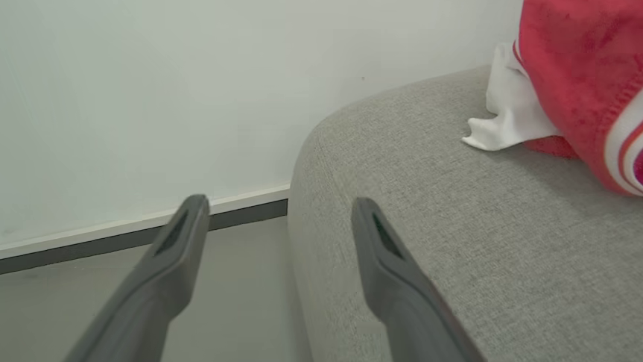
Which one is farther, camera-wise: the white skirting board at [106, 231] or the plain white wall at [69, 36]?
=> the white skirting board
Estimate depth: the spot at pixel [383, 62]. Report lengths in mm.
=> Somewhere near 588 millimeters.
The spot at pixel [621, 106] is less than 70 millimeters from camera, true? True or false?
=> False
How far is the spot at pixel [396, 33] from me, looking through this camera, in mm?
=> 566 millimeters, roughly.
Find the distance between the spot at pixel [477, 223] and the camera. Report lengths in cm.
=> The spot at pixel [477, 223] sits about 20.3 centimeters away.
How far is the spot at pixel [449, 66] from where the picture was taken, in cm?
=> It's about 61.6 centimeters away.
